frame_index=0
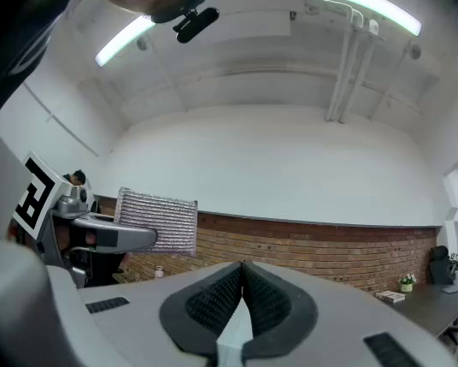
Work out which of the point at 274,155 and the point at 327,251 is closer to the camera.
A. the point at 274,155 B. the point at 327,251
B. the point at 327,251
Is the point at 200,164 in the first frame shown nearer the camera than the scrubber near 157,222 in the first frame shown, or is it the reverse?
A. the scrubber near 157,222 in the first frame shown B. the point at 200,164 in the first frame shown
A. the scrubber near 157,222 in the first frame shown
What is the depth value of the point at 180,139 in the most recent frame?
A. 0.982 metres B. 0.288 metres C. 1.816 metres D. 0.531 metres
C. 1.816 metres
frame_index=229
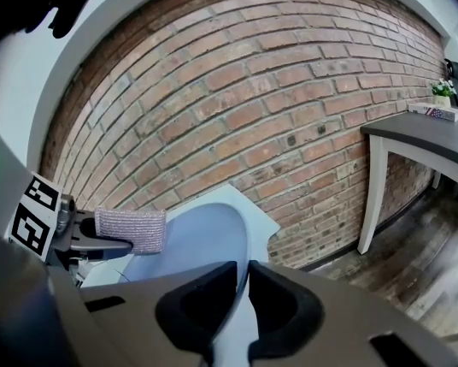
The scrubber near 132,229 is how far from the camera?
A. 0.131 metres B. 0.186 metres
B. 0.186 metres
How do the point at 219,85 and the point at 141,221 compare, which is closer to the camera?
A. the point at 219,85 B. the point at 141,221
B. the point at 141,221
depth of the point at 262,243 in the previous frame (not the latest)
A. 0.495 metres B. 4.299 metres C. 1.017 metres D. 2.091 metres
C. 1.017 metres
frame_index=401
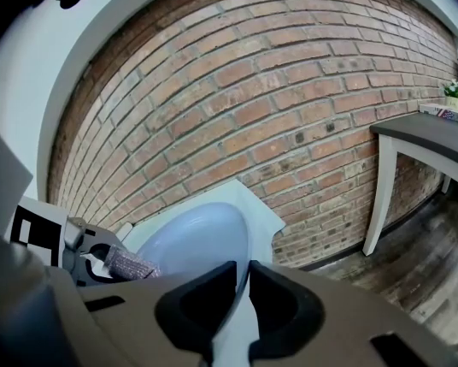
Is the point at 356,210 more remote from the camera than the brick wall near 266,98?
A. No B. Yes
B. Yes
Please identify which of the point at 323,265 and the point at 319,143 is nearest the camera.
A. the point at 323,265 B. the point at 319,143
B. the point at 319,143
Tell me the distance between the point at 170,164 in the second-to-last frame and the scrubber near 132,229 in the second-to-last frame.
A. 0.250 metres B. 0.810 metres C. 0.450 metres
A. 0.250 metres
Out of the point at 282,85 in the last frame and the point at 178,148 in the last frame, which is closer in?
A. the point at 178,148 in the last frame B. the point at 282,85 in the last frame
B. the point at 282,85 in the last frame
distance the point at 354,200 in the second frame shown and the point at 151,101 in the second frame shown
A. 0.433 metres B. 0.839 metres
B. 0.839 metres
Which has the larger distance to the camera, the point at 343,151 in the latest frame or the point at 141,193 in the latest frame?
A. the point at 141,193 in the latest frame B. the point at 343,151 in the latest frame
A. the point at 141,193 in the latest frame
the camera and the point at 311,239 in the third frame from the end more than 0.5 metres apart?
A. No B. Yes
B. Yes
